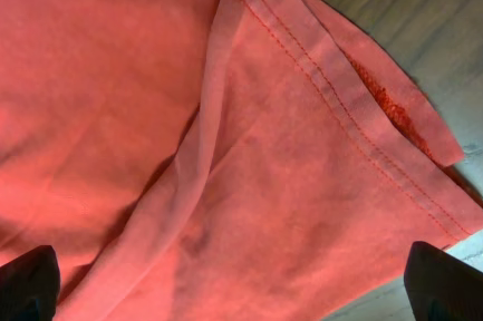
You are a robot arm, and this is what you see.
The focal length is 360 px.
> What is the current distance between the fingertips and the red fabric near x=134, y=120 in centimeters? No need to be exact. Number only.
12
